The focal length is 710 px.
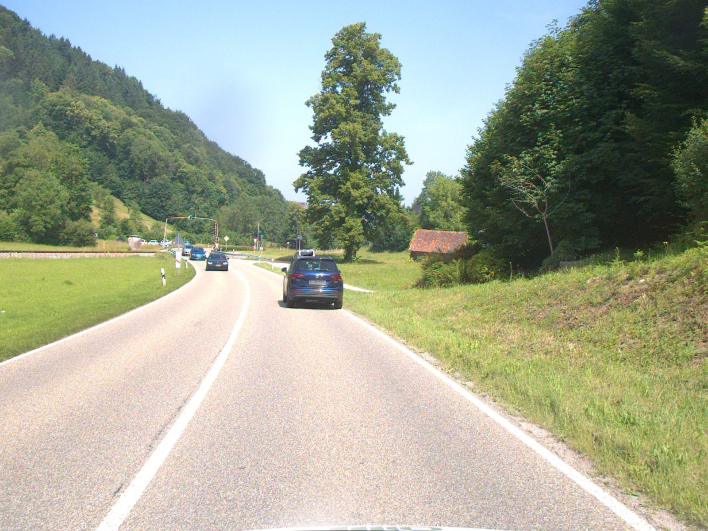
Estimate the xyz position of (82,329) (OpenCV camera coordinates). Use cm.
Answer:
(-573, 128, 1502)

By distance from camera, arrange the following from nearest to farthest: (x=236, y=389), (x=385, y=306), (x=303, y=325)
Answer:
1. (x=236, y=389)
2. (x=303, y=325)
3. (x=385, y=306)

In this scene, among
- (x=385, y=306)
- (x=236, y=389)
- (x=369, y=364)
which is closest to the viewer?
(x=236, y=389)

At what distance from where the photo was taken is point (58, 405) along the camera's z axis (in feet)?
24.4

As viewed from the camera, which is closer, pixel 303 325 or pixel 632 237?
pixel 303 325

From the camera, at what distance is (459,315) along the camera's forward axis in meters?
16.0

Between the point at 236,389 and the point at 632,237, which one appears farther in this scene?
the point at 632,237

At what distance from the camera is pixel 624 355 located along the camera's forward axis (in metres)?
9.50

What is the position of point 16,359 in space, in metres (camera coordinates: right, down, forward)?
(-5.08, 1.35, 10.70)

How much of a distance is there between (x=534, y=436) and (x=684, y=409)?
4.70ft

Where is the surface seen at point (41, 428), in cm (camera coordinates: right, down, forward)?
(-284, 140, 646)

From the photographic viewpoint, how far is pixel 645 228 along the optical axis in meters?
35.1

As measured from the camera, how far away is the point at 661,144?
21385mm

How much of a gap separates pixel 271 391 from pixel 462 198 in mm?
22886

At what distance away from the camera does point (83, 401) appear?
25.2ft

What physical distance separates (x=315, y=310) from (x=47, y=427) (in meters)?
16.1

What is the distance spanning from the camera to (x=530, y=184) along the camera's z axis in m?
26.9

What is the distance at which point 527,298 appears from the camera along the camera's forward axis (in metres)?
15.1

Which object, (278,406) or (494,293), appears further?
(494,293)

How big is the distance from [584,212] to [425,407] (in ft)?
75.0

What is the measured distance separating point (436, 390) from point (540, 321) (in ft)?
16.1

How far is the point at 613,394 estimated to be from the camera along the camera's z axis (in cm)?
743

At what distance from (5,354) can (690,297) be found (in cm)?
1027
